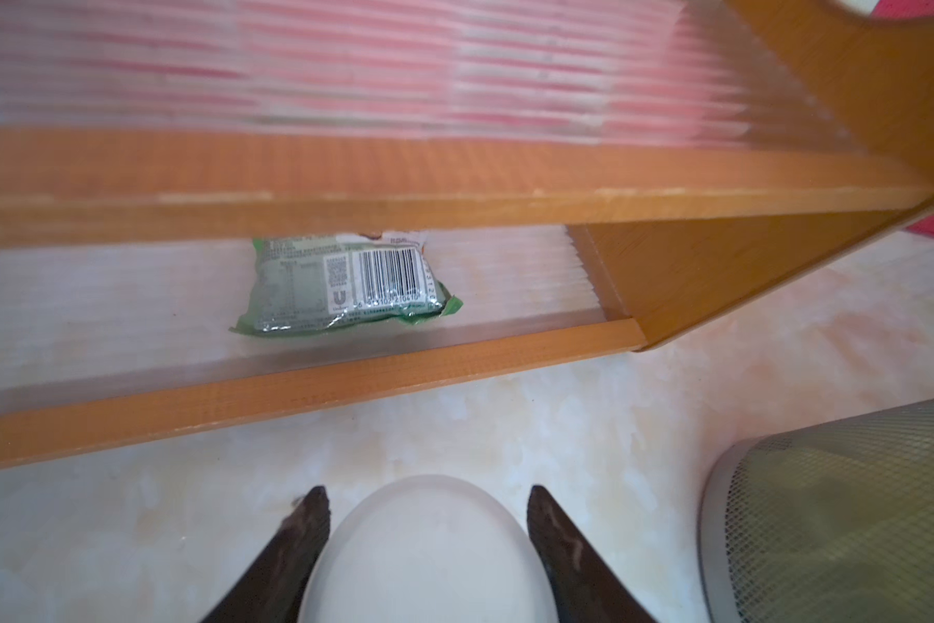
- Estimate the sideways and vertical offset of the green packet from the gripper's line of sight.
- 5.4 cm to the left and 1.3 cm up
- In the direction the gripper is pointing, how far off is the green packet?
- Roughly 11.3 cm
